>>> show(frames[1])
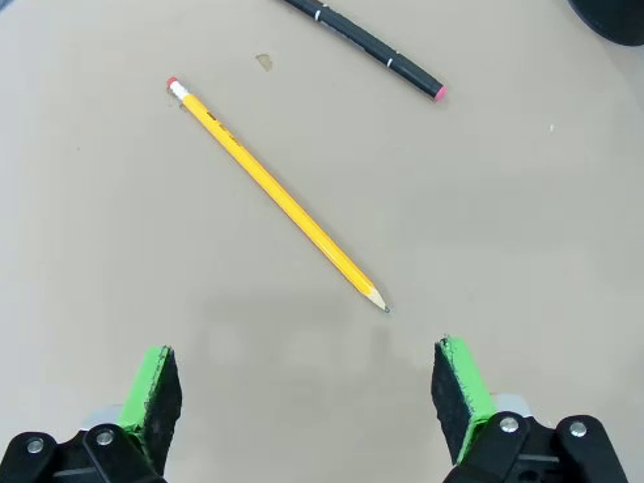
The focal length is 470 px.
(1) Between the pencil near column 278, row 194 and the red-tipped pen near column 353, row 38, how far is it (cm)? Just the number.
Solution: 9.9
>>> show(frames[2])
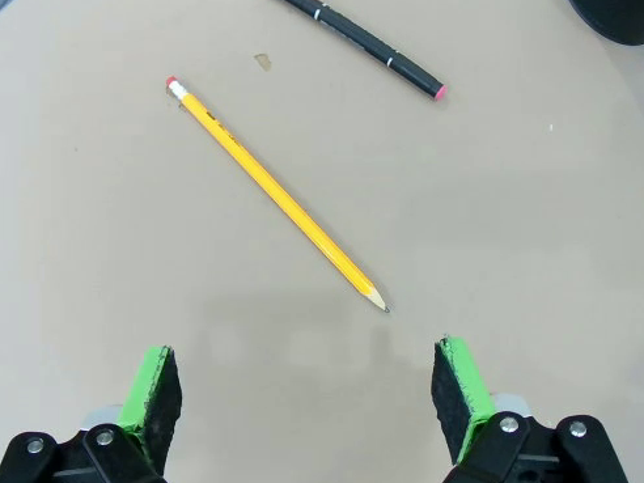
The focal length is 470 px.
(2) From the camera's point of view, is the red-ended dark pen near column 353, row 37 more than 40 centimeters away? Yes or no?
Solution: no
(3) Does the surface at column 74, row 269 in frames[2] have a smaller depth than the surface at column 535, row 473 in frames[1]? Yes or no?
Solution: no
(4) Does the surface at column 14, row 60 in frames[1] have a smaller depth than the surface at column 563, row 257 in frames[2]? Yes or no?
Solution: no
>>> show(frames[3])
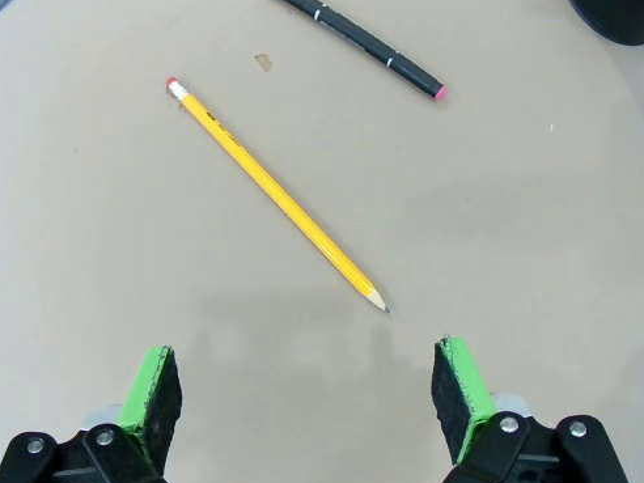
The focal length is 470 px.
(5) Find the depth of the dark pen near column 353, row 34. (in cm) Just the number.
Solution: 25.1
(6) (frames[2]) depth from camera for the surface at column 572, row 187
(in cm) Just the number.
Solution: 24.2
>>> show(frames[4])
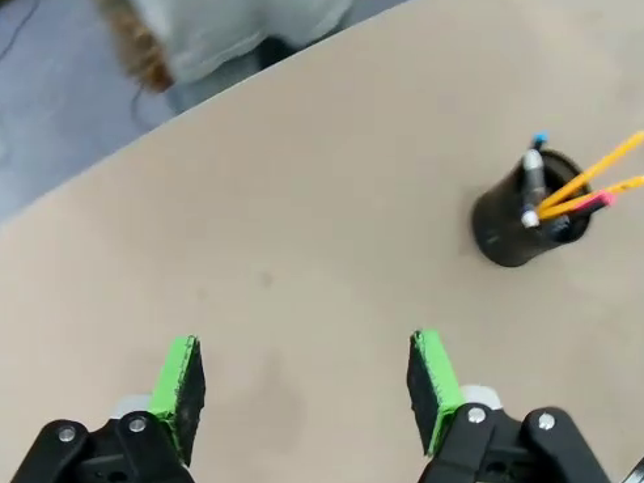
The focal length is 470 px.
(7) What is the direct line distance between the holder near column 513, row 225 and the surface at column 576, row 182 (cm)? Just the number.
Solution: 7.0
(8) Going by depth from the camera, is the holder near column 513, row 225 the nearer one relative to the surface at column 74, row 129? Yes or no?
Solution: yes
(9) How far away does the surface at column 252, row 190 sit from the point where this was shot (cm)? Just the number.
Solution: 44.1
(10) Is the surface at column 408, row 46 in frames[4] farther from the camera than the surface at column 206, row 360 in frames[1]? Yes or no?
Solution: yes
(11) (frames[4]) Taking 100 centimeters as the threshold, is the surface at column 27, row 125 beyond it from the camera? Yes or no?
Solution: yes
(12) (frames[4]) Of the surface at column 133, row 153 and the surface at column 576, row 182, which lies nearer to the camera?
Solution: surface at column 576, row 182
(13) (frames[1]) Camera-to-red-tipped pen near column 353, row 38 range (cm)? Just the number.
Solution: 25.2
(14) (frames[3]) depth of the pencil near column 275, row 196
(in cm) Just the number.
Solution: 25.1
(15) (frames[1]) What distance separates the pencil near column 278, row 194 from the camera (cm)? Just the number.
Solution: 25.1
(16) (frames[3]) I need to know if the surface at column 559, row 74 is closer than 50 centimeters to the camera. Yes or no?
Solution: yes
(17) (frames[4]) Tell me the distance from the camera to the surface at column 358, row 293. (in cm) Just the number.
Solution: 42.7
